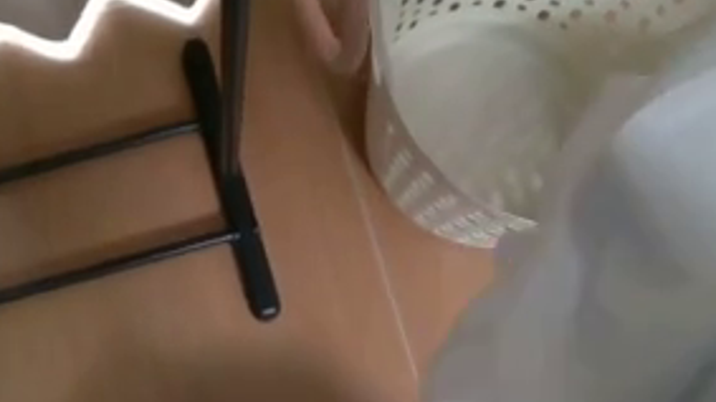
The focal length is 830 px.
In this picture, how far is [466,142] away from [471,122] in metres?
0.030

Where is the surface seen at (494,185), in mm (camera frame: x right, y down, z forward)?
(189, -21, 1246)

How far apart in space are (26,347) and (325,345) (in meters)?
0.408

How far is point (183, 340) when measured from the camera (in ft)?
3.641

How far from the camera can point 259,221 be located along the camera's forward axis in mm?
1168

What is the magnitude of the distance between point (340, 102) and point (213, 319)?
367 millimetres

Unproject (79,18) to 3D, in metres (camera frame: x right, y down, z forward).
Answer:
(-0.410, -0.270, 1.187)

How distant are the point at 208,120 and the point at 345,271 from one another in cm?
28.7

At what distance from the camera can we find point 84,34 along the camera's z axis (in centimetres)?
118.8

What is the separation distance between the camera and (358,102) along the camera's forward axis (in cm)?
123.8

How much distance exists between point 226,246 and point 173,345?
0.509ft

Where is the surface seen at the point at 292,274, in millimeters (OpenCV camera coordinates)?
(-95, 102, 1158)

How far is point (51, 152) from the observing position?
3.740ft

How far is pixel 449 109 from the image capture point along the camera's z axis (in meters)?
1.237

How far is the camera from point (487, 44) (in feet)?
4.092

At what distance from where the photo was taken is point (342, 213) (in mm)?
1193

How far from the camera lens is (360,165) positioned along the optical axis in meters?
1.215

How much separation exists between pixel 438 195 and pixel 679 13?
384mm
